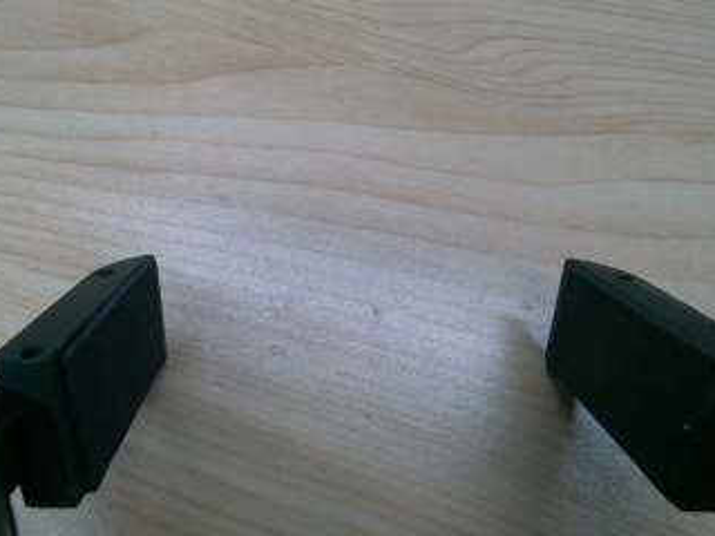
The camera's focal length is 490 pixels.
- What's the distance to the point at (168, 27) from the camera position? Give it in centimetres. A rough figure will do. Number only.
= 14
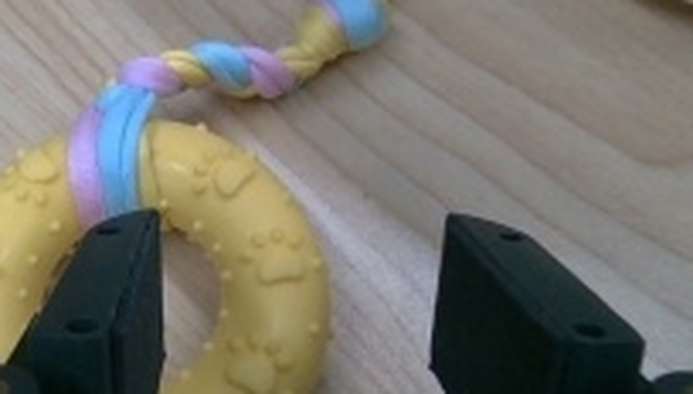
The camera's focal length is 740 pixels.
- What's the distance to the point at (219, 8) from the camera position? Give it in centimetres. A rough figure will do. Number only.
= 17
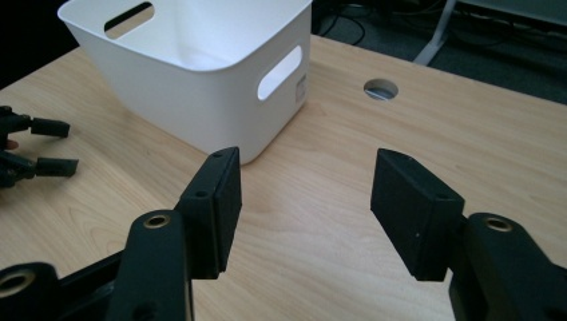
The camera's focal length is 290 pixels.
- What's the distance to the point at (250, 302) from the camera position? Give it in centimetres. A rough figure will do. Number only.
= 27
